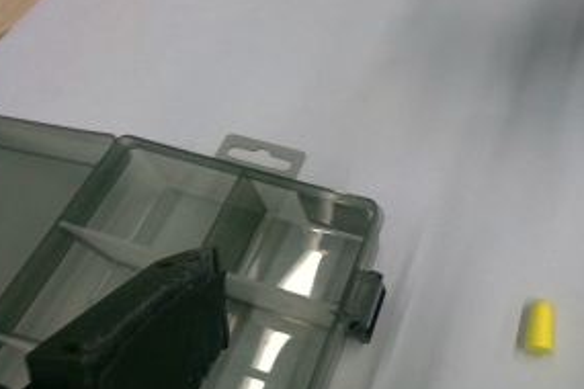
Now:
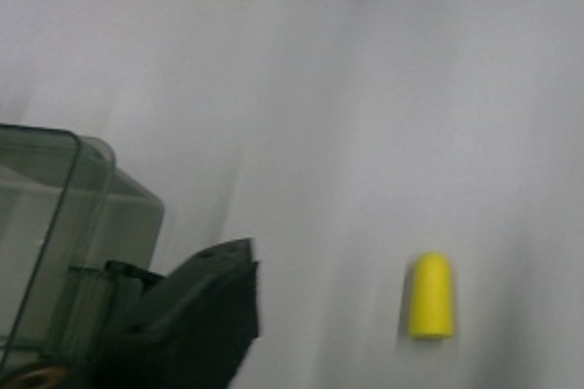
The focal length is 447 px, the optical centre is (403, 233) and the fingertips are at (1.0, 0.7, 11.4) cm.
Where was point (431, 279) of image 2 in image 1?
[541, 311]
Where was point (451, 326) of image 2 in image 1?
[552, 344]
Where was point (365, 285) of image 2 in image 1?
[496, 313]
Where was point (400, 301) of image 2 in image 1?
[517, 326]
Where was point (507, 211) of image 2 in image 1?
out of view
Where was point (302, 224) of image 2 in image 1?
[459, 270]
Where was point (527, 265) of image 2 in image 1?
out of view
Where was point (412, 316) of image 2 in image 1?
[527, 335]
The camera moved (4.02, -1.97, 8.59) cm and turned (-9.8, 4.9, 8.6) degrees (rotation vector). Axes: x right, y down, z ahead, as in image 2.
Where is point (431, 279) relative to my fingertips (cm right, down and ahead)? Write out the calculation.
Match in image 1: (541, 311)
Lens distortion: small
With the camera's turn undone = (541, 311) rotated by (9.8, -4.9, -8.6) degrees = (503, 215)
Disparity in x = 503 - 431 = 72 px
Pixels from centre = 503 - 403 = 100 px
Depth = (focal length · move right - pixels from centre · move ahead) / disparity = (447 · 4.02 - 100 · 8.59) / 72 = (1796.94 - 859) / 72 = 937.94 / 72 = 13.0 cm
Right of the camera = (x - centre x) · depth / focal length = (431 - 403) · 13.0 / 447 = 0.8 cm
Down from the camera = (y - centre y) · depth / focal length = (279 - 233) · 13.0 / 447 = 1.3 cm
Offset = (right, down, depth) - fingertips = (0.8, 1.3, 13.0) - (1.0, 0.7, 11.4) = (-0.2, 0.6, 1.6) cm
If I closed now, would that point be between the fingertips? maybe
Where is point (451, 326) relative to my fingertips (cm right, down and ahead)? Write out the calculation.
Match in image 1: (552, 344)
Lens distortion: small
With the camera's turn undone = (552, 344) rotated by (9.8, -4.9, -8.6) degrees = (516, 244)
Disparity in y = 244 - 326 = -82 px
Pixels from centre = 244 - 233 = 11 px
Depth = (focal length · move down - pixels from centre · move ahead) / disparity = (447 · (-1.97) - 11 · 8.59) / (-82) = (-880.59 - 94.49) / (-82) = -975.08 / (-82) = 11.9 cm
Right of the camera = (x - centre x) · depth / focal length = (451 - 403) · 11.9 / 447 = 1.3 cm
Down from the camera = (y - centre y) · depth / focal length = (326 - 233) · 11.9 / 447 = 2.5 cm
Offset = (right, down, depth) - fingertips = (1.3, 2.5, 11.9) - (1.0, 0.7, 11.4) = (0.3, 1.8, 0.5) cm
If I closed now, would that point be between the fingertips? no
